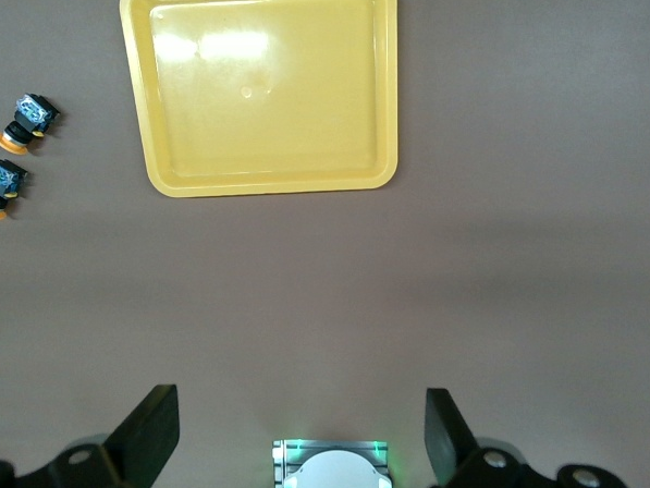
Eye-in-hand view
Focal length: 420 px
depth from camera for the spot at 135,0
About 51.1 centimetres
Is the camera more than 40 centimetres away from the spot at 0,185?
Yep
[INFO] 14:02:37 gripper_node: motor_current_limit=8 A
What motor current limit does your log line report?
The log line reports a motor current limit of 8 A.
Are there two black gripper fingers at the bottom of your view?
Yes, there are two black gripper fingers there.
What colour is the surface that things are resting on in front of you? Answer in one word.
Grey
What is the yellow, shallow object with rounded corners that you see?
It is a tray.
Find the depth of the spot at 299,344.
About 66.2 centimetres
